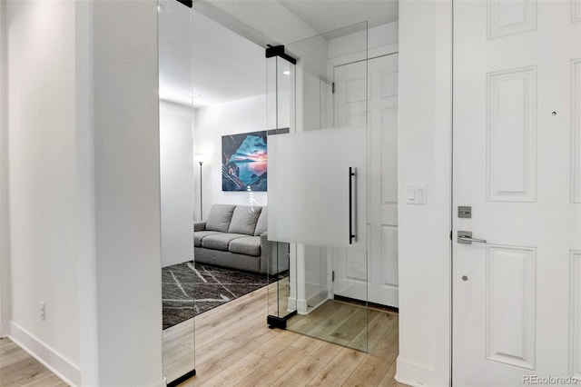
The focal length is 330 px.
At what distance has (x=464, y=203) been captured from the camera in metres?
1.77

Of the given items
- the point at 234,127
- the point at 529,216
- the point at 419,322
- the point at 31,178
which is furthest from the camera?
the point at 234,127

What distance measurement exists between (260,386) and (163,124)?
1.67 m

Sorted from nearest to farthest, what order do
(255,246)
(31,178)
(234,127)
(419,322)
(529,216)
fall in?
(529,216) < (419,322) < (31,178) < (255,246) < (234,127)

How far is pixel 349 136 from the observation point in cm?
232

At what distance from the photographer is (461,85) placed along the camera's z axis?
1771mm

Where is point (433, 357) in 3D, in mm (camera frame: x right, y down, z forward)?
(821, 941, 1866)

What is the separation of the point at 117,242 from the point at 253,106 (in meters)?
4.33

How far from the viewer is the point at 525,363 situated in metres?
1.66

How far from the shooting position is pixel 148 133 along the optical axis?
1774 mm

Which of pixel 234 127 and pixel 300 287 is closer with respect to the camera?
pixel 300 287

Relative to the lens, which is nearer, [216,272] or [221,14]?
[221,14]

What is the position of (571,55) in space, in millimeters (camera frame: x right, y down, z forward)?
(1314, -643, 1520)

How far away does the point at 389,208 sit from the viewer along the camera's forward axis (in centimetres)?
305

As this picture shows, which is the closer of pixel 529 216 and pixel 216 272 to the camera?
pixel 529 216

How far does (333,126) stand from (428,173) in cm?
83

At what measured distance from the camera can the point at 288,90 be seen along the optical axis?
2.75 m

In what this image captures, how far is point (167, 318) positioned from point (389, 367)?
146 cm

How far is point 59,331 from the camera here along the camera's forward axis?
80.0 inches

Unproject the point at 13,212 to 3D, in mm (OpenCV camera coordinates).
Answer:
(-2105, 141, 2467)

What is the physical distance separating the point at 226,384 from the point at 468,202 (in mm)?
1762

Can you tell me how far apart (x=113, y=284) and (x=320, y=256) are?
4.85 feet

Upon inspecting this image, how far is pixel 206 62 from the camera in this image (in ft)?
13.0
